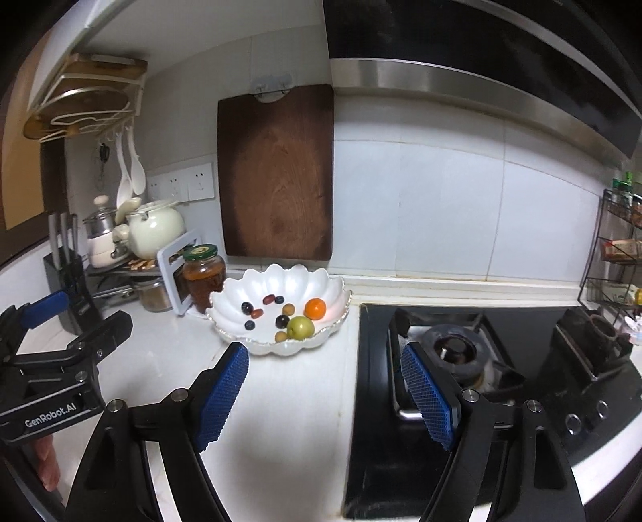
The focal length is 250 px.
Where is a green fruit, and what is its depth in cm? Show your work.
Pixel: (299, 327)
Endpoints: (287, 328), (313, 328)
Span in the image = 313 - 287 = 26 px
True span: about 4.6 cm
Distance = focal length * true span / span in the image = 250 * 4.6 / 26 = 44.2 cm
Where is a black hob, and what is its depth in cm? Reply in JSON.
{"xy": [389, 481], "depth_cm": 20.5}
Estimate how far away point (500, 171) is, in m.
0.429
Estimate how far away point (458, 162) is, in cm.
44.4
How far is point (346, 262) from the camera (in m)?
0.593
